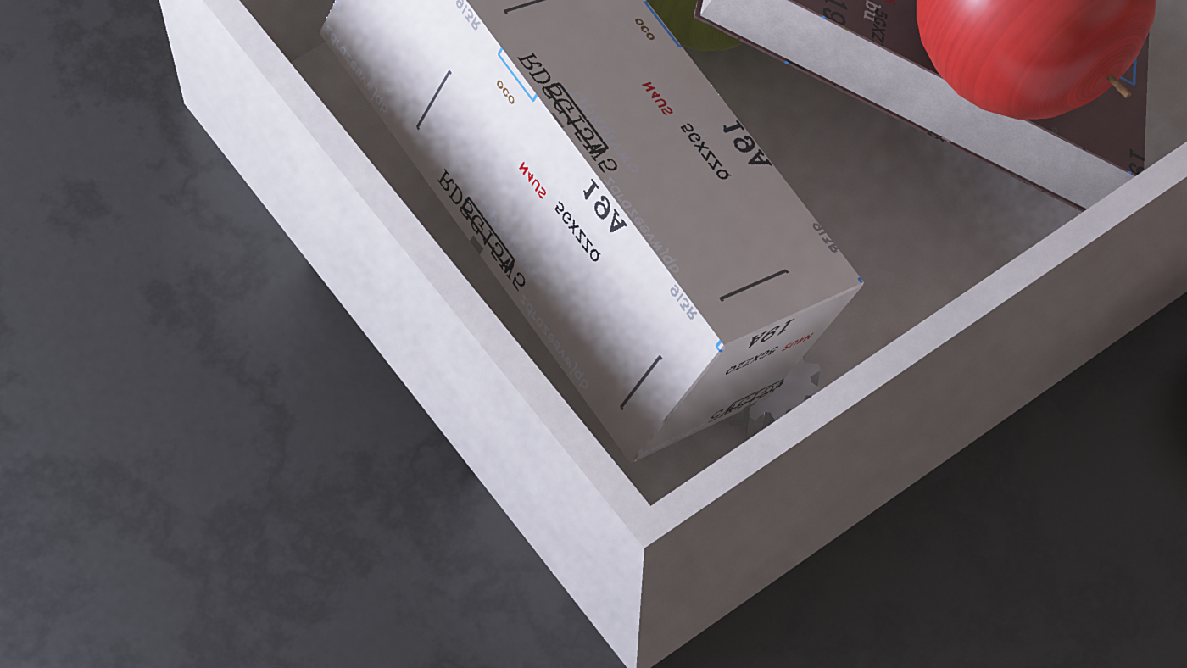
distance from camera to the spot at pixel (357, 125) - 103.3 centimetres
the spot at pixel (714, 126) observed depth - 91.6 centimetres
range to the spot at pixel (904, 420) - 89.8 centimetres
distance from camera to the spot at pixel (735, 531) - 87.3 centimetres
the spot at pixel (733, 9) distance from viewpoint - 93.7 centimetres
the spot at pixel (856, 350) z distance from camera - 98.9 centimetres
